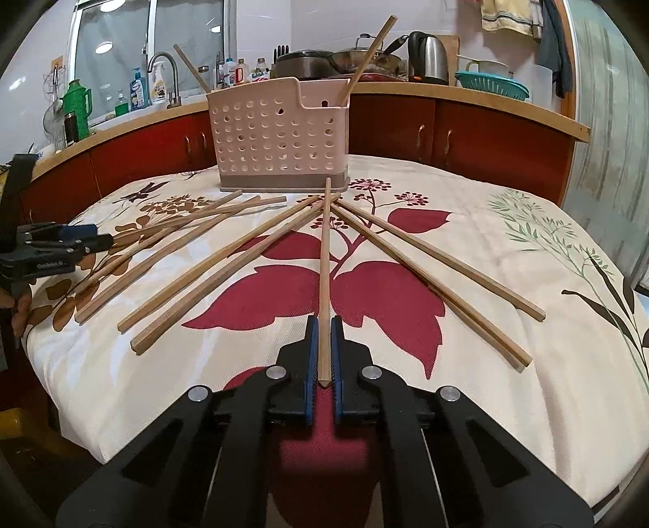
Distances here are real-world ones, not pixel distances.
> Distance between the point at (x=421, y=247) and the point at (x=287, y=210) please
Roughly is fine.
Somewhere around 14 cm.
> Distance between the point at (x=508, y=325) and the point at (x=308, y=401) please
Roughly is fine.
Somewhere around 13 cm.
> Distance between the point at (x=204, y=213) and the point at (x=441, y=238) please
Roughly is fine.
Somewhere around 25 cm.
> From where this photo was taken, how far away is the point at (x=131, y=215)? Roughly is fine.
Its depth is about 29 cm.
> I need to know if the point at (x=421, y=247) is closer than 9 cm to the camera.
No
